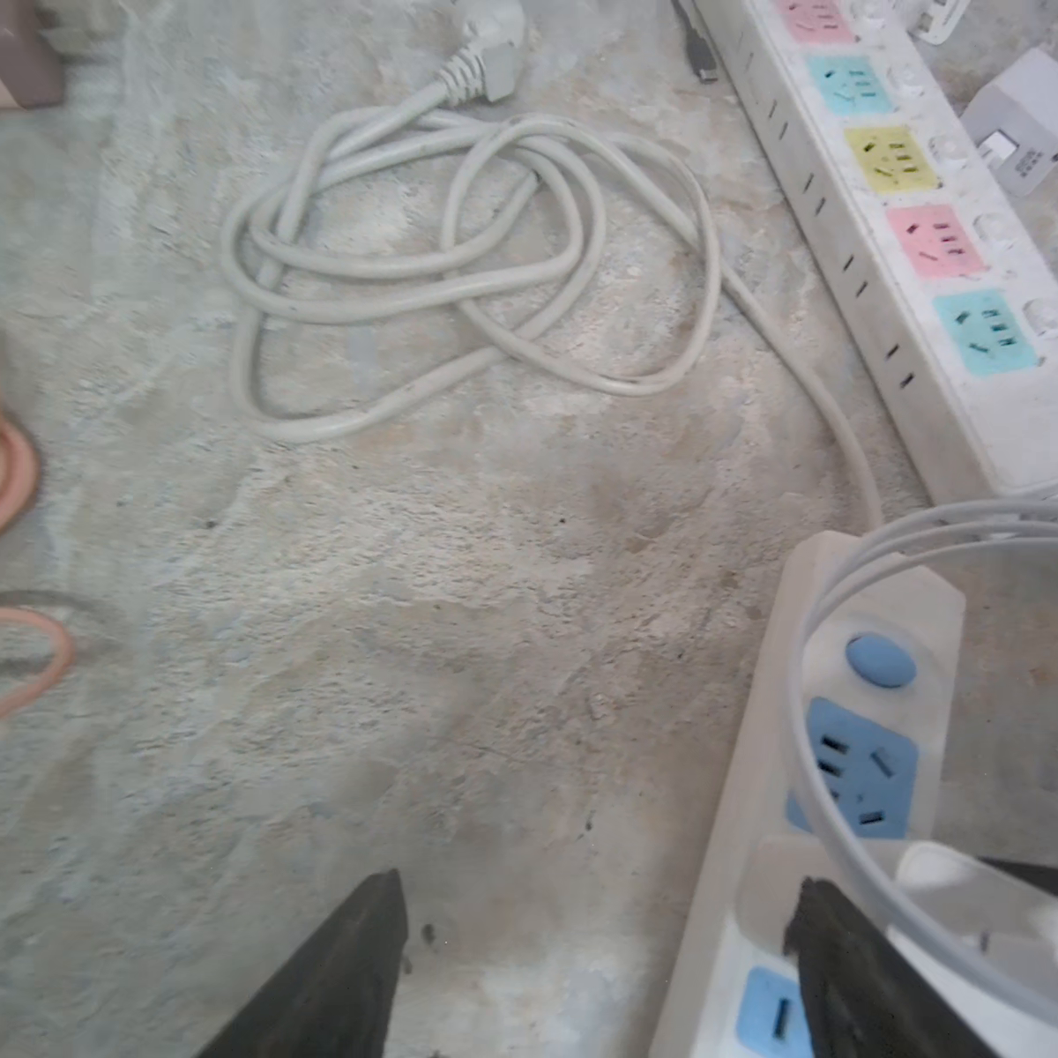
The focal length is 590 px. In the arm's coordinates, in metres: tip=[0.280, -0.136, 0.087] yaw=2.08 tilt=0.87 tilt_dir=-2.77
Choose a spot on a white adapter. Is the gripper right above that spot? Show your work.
White adapter: pixel (1029, 115)
Where the gripper would land: (548, 870)
Offset right in the picture: about 0.222 m
Offset up in the picture: about 0.303 m
Picture right, in the arm's axes = (cos(yaw), sin(yaw)) = (cos(2.08), sin(2.08)) = (-0.487, 0.873)
Picture up, in the arm's axes = (-sin(yaw), cos(yaw)) = (-0.873, -0.487)
Move = offset right * picture right + offset up * picture up = 0.222 * (-0.487, 0.873) + 0.303 * (-0.873, -0.487) = (-0.373, 0.046) m
New position = tip + move = (0.280, -0.136) + (-0.373, 0.046) = (-0.093, -0.090) m
Distance to move = sqrt((-0.373)^2 + 0.046^2) = 0.376 m
Lined up (within 0.02 m)? 0.376 >= 0.02, so no
